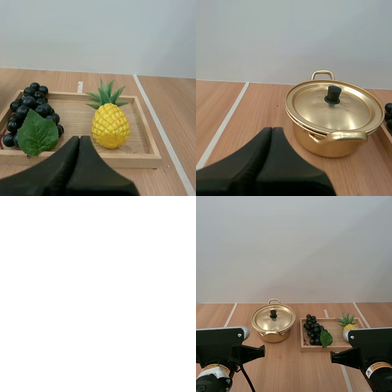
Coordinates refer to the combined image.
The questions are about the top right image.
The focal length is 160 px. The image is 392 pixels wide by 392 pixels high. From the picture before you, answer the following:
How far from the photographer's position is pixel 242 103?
399 millimetres

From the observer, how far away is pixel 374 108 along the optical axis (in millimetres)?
275

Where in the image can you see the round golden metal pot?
(334, 145)

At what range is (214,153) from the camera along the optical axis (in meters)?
0.266

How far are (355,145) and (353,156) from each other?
0.144 ft

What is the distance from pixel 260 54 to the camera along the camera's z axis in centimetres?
45.0

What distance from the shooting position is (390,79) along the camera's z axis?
1.582 feet

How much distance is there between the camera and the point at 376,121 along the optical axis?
0.245m

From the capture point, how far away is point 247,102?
1.332ft

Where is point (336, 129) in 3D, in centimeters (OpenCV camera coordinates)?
(6.3, 4.6, 23.4)

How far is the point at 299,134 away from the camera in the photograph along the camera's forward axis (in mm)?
269

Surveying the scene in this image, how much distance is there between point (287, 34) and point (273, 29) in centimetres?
3.8

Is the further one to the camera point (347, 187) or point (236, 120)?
point (236, 120)

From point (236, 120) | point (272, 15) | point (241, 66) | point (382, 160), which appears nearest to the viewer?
point (382, 160)

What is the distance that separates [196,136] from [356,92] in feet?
1.063

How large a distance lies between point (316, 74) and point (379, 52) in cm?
18.4

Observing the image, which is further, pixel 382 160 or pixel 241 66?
pixel 241 66

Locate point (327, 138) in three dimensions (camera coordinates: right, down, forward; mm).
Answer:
(44, 52, 207)
